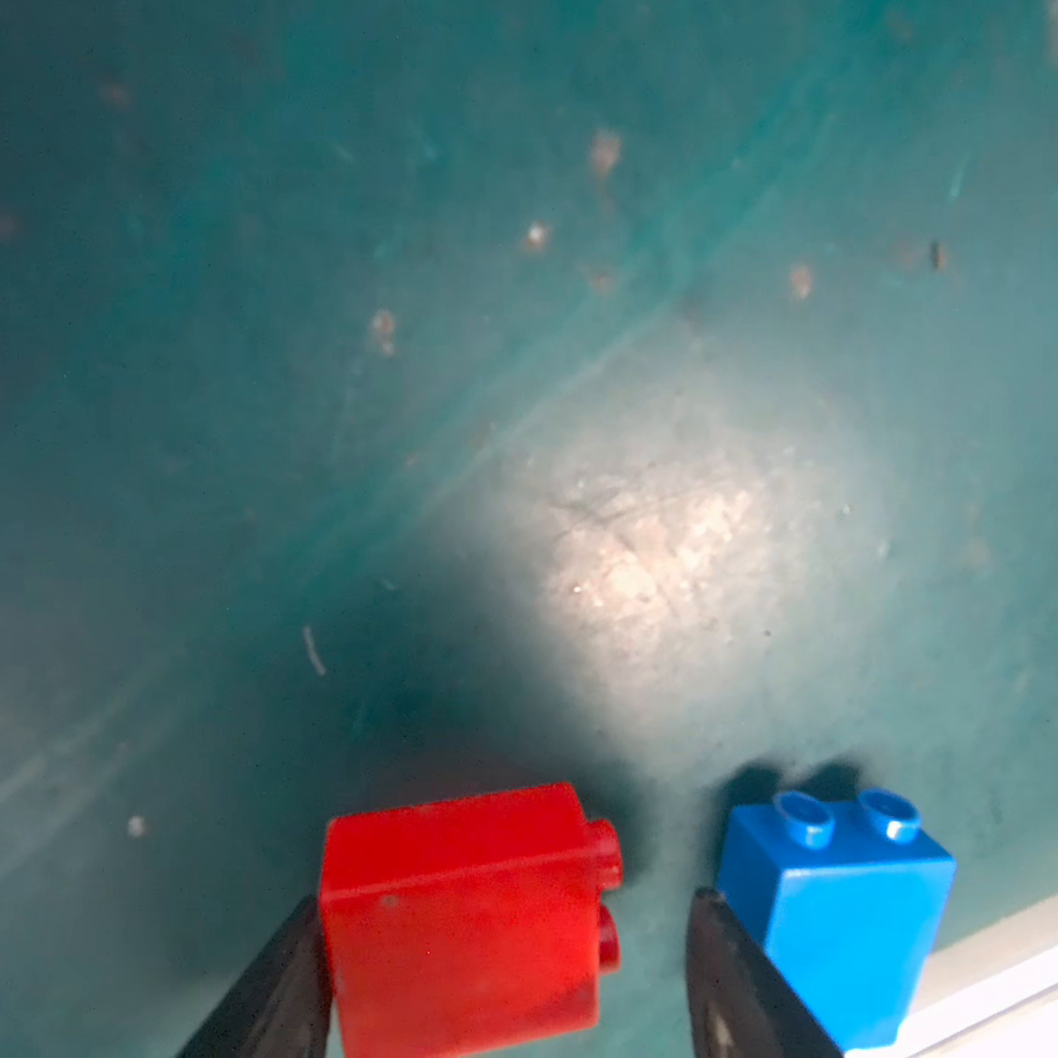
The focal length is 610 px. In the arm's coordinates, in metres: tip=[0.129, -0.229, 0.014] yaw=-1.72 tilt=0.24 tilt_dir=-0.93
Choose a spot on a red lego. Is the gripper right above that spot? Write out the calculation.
Red lego: at (467, 919)
Spot straight below the gripper: (502, 907)
Gap right in the image ≈ -0.007 m
Gap up in the image ≈ 0.010 m
Image right, in the arm's axes = (cos(yaw), sin(yaw)) = (cos(-1.72), sin(-1.72)) = (-0.149, -0.989)
Image up, in the arm's axes = (-sin(yaw), cos(yaw)) = (0.989, -0.149)
Move = gap right × image right + gap up × image up = -0.007 × (-0.149, -0.989) + 0.010 × (0.989, -0.149) = (0.011, 0.005) m
New position = tip + move = (0.129, -0.229) + (0.011, 0.005) = (0.140, -0.224) m
Length of the move = √(0.011² + 0.005²) = 0.012 m
Lined up (within 0.02 m)? 0.012 < 0.02, so yes
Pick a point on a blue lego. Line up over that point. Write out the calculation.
Blue lego: at (837, 878)
Spot straight below the gripper: (502, 907)
Gap right in the image ≈ 0.052 m
Gap up in the image ≈ 0.003 m
Image right, in the arm's axes = (cos(yaw), sin(yaw)) = (cos(-1.72), sin(-1.72)) = (-0.149, -0.989)
Image up, in the arm's axes = (-sin(yaw), cos(yaw)) = (0.989, -0.149)
Move = gap right × image right + gap up × image up = 0.052 × (-0.149, -0.989) + 0.003 × (0.989, -0.149) = (-0.005, -0.052) m
New position = tip + move = (0.129, -0.229) + (-0.005, -0.052) = (0.124, -0.281) m
Length of the move = √((-0.005)² + (-0.052)²) = 0.052 m
Lined up before moving (within 0.02 m)? 0.052 ≥ 0.02, so no
